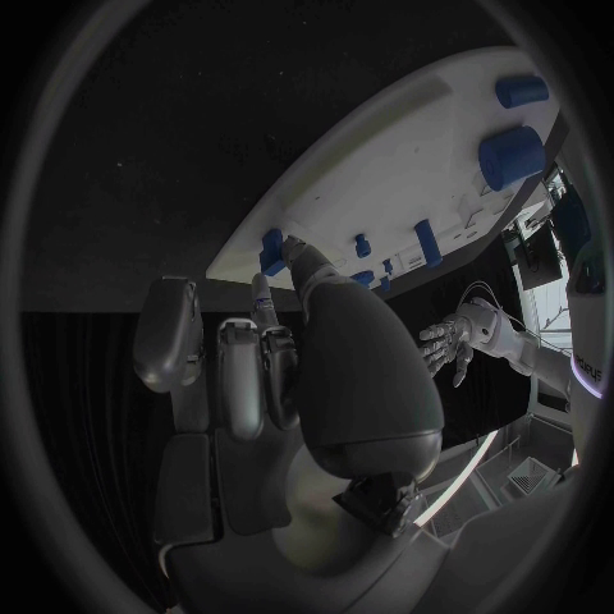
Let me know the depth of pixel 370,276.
Approx. 29.4 centimetres.
